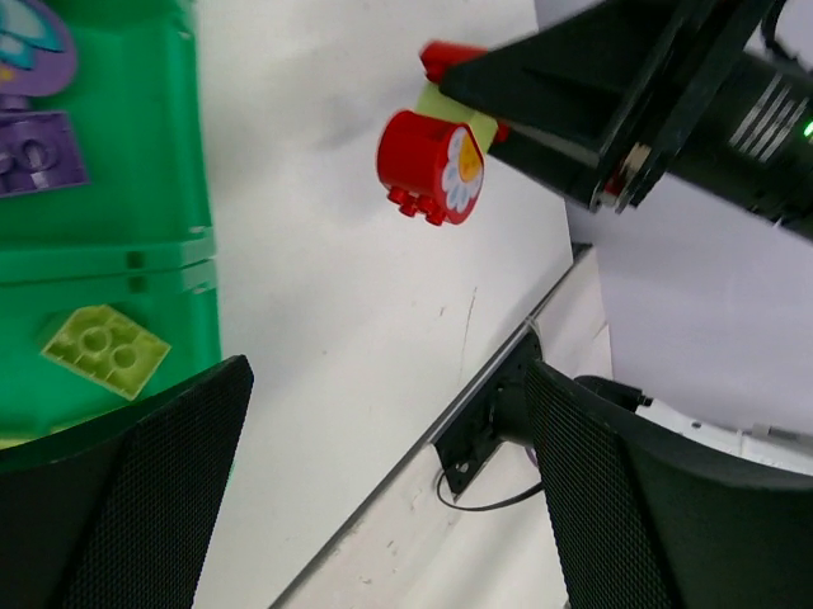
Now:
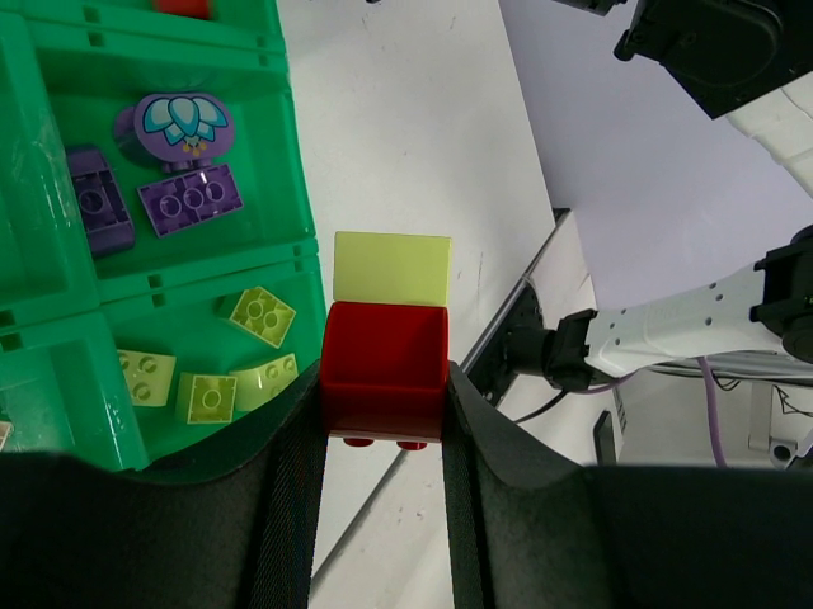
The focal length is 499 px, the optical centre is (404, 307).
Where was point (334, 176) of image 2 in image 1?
[271, 163]
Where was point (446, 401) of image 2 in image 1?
on the gripper
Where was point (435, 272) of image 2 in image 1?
moved
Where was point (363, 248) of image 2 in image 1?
moved
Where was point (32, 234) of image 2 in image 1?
out of view
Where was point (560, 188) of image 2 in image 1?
[583, 219]
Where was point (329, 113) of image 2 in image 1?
[273, 76]
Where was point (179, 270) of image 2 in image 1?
out of view
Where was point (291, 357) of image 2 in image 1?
hidden
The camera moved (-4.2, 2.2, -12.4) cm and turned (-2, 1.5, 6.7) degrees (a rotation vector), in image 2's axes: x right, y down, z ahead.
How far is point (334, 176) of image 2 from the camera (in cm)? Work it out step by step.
In image 1: (271, 163)
Lens distortion: small
Corrected for the turn = (271, 163) rotated by (2, -1.5, -6.7) degrees = (238, 160)
Parallax in x = 238 − 334 = -96 px
Pixels from centre = 238 − 404 = -166 px
Depth = (focal length × move right − pixels from centre × move ahead) ÷ parallax = (499 × (-4.2) − (-166) × (-12.4)) ÷ (-96) = (-2095.8 − 2058.4) ÷ (-96) = -4154.2 ÷ (-96) = 43.3 cm
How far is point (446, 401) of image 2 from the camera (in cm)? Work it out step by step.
In image 1: it moves with the camera, so can't triangulate
Estimated depth ≈ 11.7 cm
